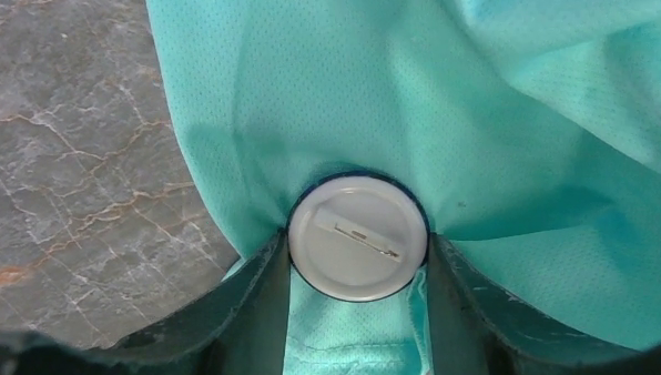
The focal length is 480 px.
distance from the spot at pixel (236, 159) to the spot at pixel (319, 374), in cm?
about 8.1cm
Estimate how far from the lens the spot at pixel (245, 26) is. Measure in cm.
about 12.5cm
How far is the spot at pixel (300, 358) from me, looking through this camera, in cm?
about 16.5cm
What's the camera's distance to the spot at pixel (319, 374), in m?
about 0.167m
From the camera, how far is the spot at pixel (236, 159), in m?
about 0.139m
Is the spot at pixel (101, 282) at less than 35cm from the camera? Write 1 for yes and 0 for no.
1
